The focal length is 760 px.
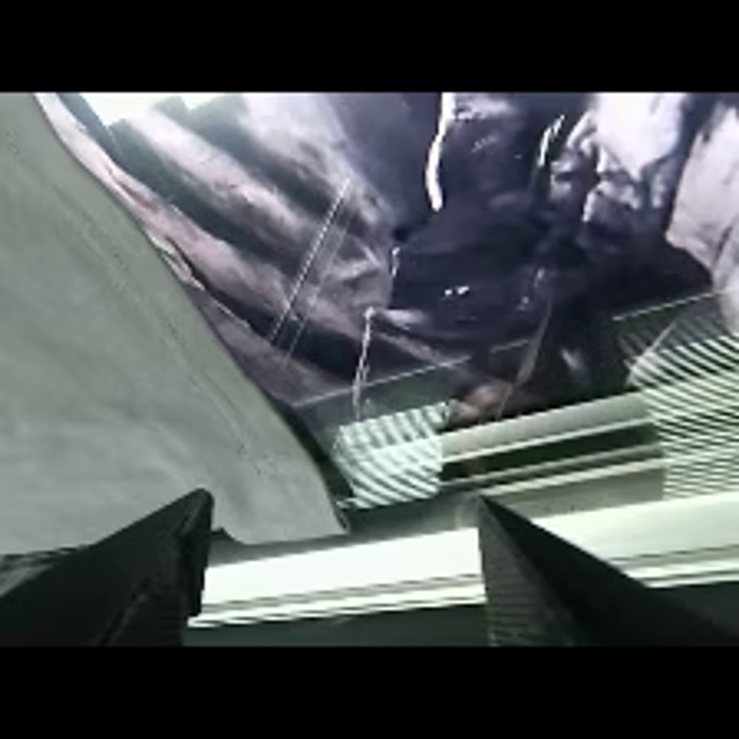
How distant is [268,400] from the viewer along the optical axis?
0.871 ft

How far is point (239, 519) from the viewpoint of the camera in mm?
321

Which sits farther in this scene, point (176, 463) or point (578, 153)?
point (176, 463)

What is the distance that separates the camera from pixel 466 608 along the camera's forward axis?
318 mm

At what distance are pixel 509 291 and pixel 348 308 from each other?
0.157ft

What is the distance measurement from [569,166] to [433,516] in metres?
0.144

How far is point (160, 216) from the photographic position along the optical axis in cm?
22.2

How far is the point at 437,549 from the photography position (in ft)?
0.982

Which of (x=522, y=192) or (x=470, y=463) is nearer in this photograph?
(x=522, y=192)

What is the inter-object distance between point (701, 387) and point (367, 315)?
3.87 inches

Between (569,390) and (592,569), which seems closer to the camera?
(592,569)

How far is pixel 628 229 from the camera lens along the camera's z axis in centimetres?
19.0

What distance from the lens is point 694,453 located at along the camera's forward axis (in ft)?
0.773

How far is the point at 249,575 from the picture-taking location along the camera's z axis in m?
0.348

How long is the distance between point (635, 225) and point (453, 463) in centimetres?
10.4

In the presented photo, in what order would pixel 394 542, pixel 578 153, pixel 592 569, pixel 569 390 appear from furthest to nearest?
pixel 394 542 → pixel 569 390 → pixel 578 153 → pixel 592 569

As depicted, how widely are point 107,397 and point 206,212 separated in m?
0.099

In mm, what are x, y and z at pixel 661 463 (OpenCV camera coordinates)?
(108, 17, 242)

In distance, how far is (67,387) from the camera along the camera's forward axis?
288mm

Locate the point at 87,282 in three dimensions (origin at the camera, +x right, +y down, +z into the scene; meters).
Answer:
(-0.077, -0.042, 0.248)

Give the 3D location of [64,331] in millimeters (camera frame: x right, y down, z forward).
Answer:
(-91, -27, 267)

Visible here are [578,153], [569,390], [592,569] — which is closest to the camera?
[592,569]
